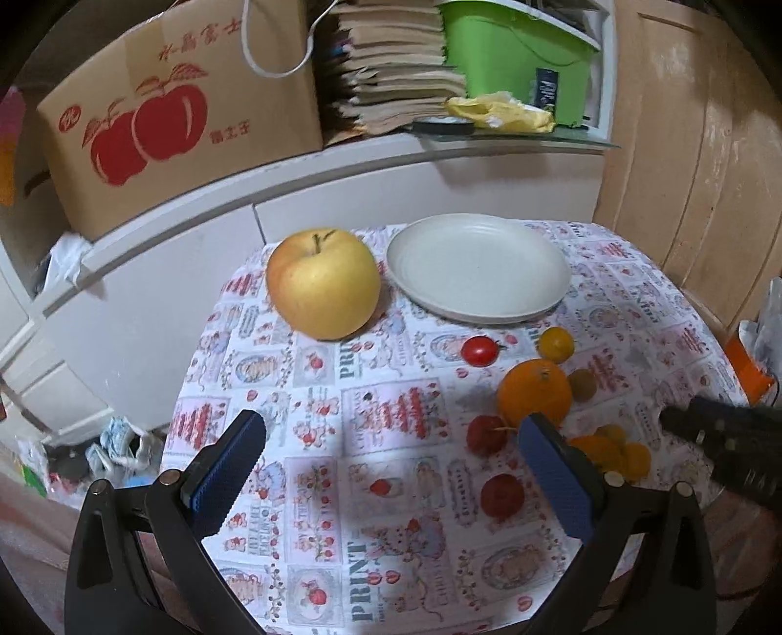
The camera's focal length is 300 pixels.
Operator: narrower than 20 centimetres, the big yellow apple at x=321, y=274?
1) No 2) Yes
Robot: 2
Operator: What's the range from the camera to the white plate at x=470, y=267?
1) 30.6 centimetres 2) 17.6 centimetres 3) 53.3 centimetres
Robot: 1
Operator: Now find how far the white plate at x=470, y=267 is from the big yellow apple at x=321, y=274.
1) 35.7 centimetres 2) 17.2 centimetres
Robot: 2
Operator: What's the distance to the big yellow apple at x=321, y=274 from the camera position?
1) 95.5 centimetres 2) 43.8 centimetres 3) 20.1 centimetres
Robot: 3
